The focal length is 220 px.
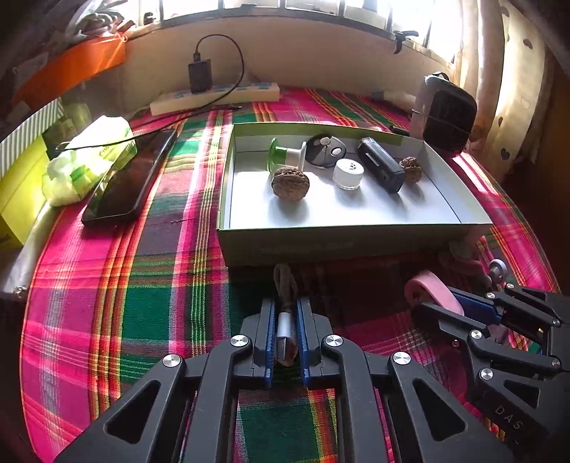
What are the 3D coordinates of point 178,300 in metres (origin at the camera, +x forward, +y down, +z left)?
(0.122, 0.036, 0.065)

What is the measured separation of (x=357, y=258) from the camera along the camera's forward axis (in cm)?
14.7

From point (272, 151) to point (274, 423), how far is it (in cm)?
19.3

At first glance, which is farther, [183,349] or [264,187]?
[264,187]

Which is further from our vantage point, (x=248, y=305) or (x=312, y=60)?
(x=312, y=60)

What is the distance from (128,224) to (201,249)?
0.080m

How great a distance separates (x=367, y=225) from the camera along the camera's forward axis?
117 millimetres

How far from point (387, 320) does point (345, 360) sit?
0.072 meters

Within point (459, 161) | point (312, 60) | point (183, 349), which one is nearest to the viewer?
point (183, 349)

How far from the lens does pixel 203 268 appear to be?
13.6cm

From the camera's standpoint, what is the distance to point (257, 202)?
0.172m

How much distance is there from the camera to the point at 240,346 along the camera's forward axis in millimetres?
75

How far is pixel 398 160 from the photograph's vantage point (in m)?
0.238

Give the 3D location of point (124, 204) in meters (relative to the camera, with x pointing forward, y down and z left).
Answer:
(0.159, -0.034, 0.144)

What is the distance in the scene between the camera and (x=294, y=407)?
91 mm

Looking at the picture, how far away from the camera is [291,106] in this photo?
332mm

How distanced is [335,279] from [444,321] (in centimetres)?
7.6

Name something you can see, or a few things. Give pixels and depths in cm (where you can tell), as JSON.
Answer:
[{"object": "box", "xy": [338, 246], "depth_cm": 13.1}, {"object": "plaid tablecloth", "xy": [143, 285], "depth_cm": 12.4}, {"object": "folded white USB cable", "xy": [285, 326]}]
